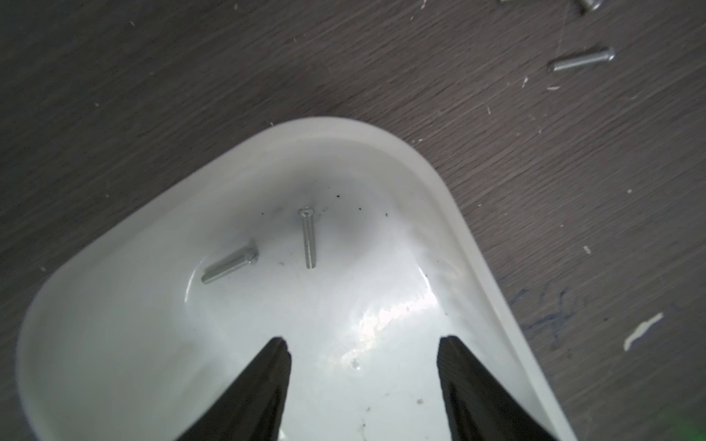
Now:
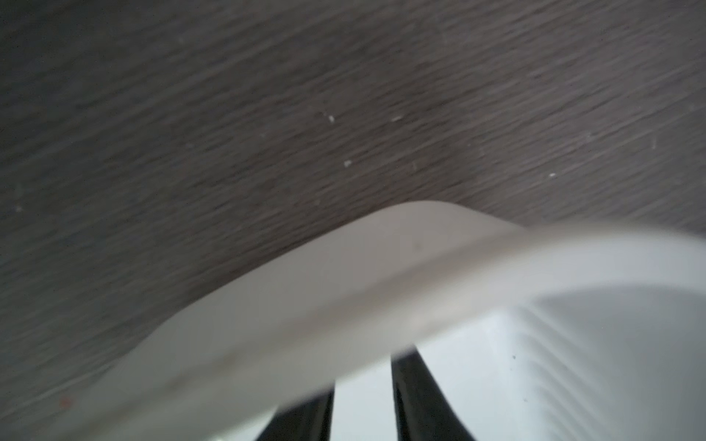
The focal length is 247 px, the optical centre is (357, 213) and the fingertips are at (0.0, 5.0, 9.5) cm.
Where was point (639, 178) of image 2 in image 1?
[486, 134]
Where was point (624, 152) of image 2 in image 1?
[469, 118]
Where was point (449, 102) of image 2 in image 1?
[340, 104]
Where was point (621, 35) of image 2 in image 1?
[441, 50]
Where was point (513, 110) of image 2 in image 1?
[382, 104]
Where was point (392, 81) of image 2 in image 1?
[304, 98]
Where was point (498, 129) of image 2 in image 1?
[375, 116]
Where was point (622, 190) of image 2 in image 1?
[476, 144]
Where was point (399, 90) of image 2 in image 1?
[308, 102]
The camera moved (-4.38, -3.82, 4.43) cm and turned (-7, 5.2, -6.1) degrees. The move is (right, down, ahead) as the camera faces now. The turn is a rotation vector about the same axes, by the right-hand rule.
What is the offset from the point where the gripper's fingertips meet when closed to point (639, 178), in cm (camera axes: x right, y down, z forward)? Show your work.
Match in image 1: (486, 134)
Lens distortion: small
Corrected for the turn = (486, 134) rotated by (7, -5.2, 6.1) degrees = (473, 117)
Disparity in x = 473 - 639 = -166 px
Pixels from centre = 473 - 357 = 116 px
Depth = (focal length · move right - pixels from centre · move ahead) / disparity = (247 · (-4.38) - 116 · 4.43) / (-166) = (-1081.86 - 513.88) / (-166) = -1595.74 / (-166) = 9.6 cm
Right of the camera = (x - centre x) · depth / focal length = (639 - 357) · 9.6 / 247 = 11.0 cm
Down from the camera = (y - centre y) · depth / focal length = (178 - 213) · 9.6 / 247 = -1.4 cm
Offset = (right, down, depth) - fingertips = (11.0, -1.4, 9.6) - (0.0, 5.0, 9.5) = (11.0, -6.4, 0.1) cm
Between the fingers? no
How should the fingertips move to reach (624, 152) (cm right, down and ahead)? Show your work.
Match in image 1: (469, 118)
Lens distortion: small
Corrected for the turn = (469, 118) rotated by (7, -5.2, 6.1) degrees = (459, 98)
Disparity in x = 459 - 624 = -165 px
Pixels from centre = 459 - 357 = 102 px
Depth = (focal length · move right - pixels from centre · move ahead) / disparity = (247 · (-4.38) - 102 · 4.43) / (-165) = (-1081.86 - 451.86) / (-165) = -1533.72 / (-165) = 9.3 cm
Right of the camera ≈ 10.1 cm
Down from the camera ≈ -2.1 cm
Offset = (right, down, depth) - fingertips = (10.1, -2.1, 9.3) - (0.0, 5.0, 9.5) = (10.1, -7.1, -0.2) cm
Between the fingers? no
